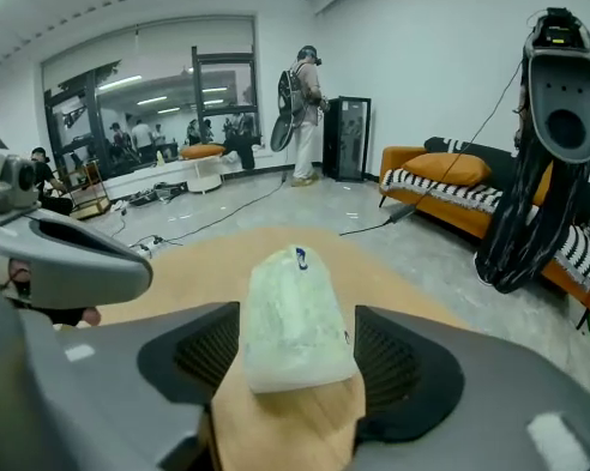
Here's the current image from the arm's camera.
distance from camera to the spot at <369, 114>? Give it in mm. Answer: 1712
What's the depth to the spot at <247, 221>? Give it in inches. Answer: 54.4
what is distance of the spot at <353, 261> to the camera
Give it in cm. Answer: 27.8
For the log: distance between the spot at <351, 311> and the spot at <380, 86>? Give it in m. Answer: 2.328
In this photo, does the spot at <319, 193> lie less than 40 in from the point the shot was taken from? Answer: no
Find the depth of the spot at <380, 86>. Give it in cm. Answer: 152.9
